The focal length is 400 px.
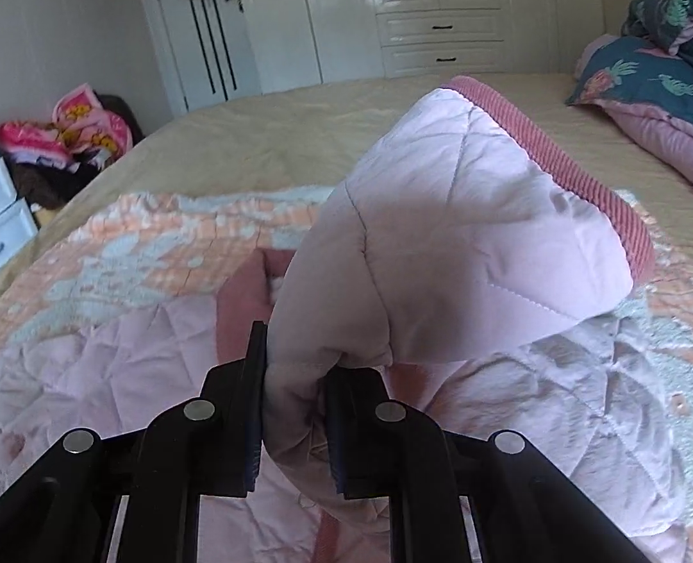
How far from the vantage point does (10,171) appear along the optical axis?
1122 mm

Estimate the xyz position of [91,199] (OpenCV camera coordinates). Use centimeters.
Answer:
(-59.7, -18.2, 77.3)

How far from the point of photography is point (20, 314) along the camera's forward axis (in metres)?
0.439

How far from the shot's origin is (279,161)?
785 millimetres

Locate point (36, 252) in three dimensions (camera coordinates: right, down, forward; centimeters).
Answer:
(-59.4, -3.9, 59.0)

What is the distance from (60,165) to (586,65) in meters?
2.007

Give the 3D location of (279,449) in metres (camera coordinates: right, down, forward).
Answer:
(-0.016, 0.045, 0.097)

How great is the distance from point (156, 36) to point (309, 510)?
348.0 centimetres

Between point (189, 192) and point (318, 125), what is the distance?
41.3 cm

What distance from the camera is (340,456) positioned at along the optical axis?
7.2 centimetres

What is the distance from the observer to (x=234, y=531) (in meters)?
0.223

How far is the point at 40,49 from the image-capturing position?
4.630 ft

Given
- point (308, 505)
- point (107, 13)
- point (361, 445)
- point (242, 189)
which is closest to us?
point (361, 445)

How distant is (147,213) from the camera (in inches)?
23.08

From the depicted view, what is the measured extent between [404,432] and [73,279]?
599 mm

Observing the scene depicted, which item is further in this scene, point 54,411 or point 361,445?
point 54,411

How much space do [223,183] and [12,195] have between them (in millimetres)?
1141

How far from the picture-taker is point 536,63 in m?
2.052

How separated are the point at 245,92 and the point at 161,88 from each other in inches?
30.33

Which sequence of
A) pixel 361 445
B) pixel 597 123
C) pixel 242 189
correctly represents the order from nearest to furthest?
pixel 361 445 → pixel 242 189 → pixel 597 123

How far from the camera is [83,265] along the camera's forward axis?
525 millimetres

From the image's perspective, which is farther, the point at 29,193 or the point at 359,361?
the point at 29,193
